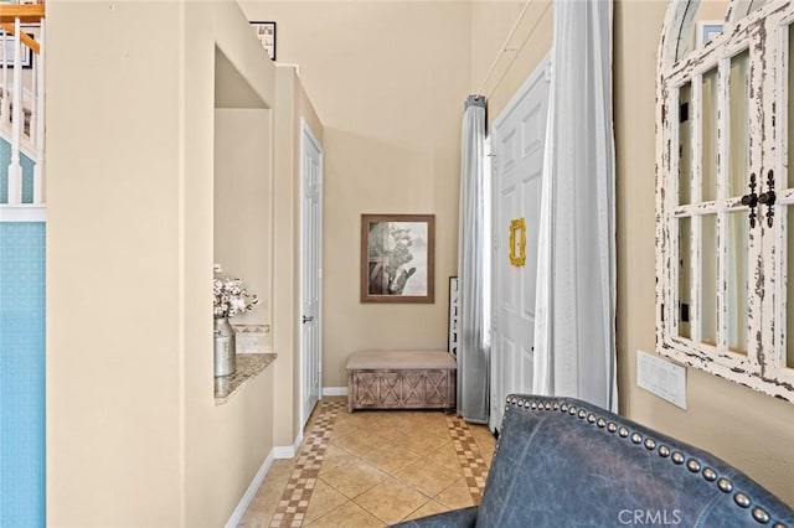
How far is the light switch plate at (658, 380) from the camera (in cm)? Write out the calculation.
Endpoints: (637, 350), (685, 410)
True span ≈ 24.0 cm
Span in pixels = √((685 - 637)² + (410 - 350)²) = 77 px
Focal length ≈ 420 px
Distance from the camera = focal length × true span / span in pixels = 420 × 24.0 / 77 = 130.9 cm
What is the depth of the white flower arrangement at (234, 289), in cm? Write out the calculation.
Endpoints: (218, 263), (218, 317)
True span ≈ 30.5 cm
Span in pixels = 317 - 263 = 54 px
Distance from the camera = focal length × true span / span in pixels = 420 × 30.5 / 54 = 237.2 cm
